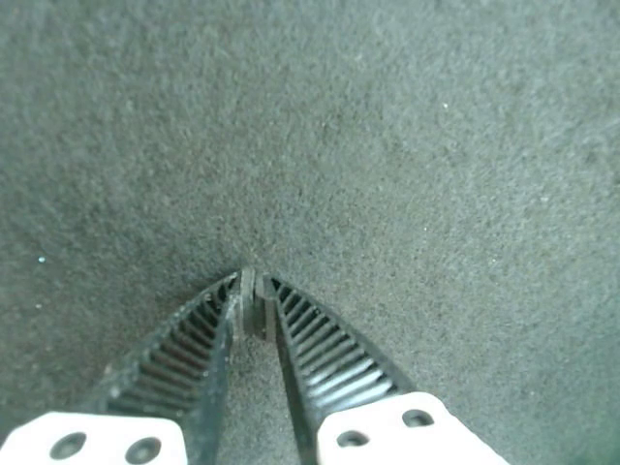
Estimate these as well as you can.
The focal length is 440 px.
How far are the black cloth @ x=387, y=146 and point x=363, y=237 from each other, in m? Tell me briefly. The black cloth @ x=387, y=146 and point x=363, y=237 are 0.034 meters apart.
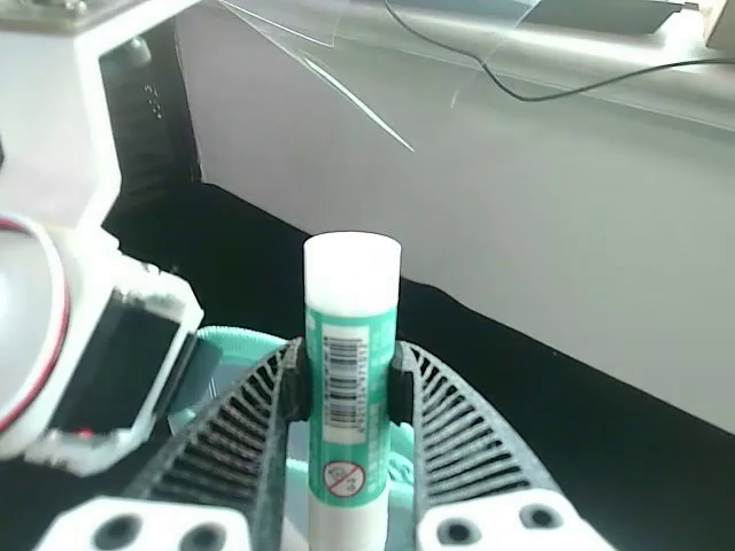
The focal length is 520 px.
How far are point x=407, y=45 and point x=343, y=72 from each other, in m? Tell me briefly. Point x=407, y=45 and point x=343, y=72 are 0.072 meters apart.
